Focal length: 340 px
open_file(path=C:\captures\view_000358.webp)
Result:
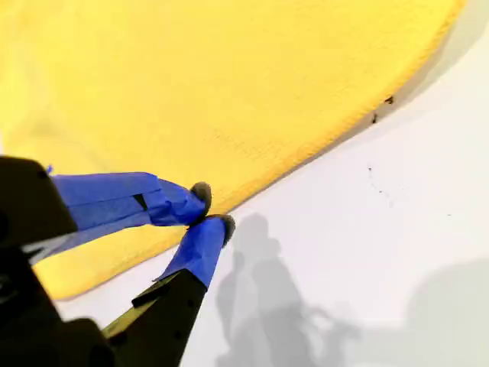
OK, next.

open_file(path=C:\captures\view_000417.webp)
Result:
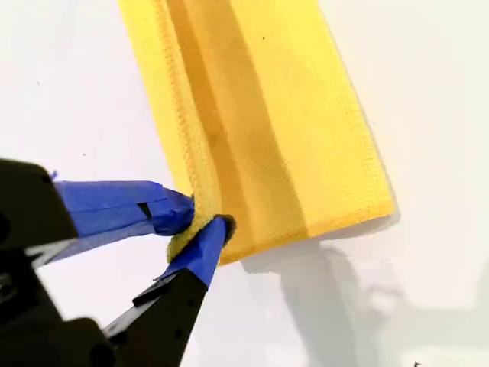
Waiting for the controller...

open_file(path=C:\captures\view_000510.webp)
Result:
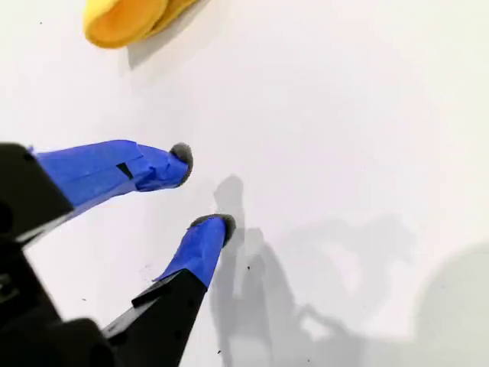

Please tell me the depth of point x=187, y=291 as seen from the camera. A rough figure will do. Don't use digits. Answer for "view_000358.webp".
ten centimetres
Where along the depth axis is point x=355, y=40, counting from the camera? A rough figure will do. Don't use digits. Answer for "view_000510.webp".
fourteen centimetres
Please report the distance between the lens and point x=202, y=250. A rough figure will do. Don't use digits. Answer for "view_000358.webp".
twelve centimetres
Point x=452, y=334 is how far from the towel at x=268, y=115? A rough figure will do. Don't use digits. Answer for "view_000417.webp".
thirteen centimetres
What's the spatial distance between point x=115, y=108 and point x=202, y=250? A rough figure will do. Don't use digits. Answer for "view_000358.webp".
fifteen centimetres
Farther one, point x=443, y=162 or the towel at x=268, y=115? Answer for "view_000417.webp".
the towel at x=268, y=115
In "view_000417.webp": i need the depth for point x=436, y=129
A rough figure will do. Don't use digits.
fifteen centimetres
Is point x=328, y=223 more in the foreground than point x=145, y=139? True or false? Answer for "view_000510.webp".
true
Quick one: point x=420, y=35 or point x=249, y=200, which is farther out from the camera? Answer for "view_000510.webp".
point x=249, y=200
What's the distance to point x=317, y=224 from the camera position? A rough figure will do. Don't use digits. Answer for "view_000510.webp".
fifteen centimetres
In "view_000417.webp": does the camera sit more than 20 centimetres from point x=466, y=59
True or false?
false
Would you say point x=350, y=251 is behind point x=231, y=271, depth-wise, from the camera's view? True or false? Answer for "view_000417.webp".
false
